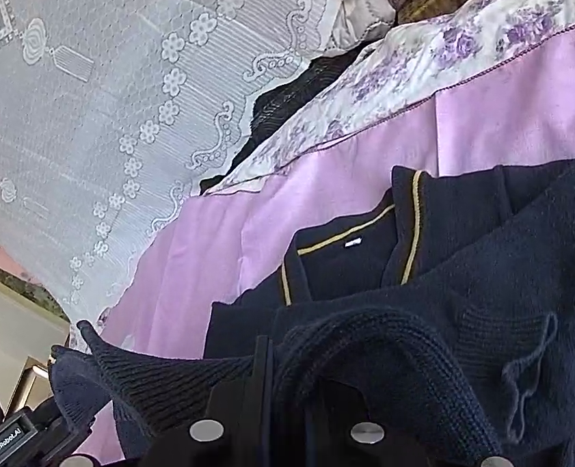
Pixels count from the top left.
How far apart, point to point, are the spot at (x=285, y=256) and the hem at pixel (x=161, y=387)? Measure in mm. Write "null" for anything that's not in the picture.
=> 267
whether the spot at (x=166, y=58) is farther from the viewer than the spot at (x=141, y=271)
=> nope
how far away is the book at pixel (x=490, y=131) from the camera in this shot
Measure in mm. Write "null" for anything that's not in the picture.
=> null
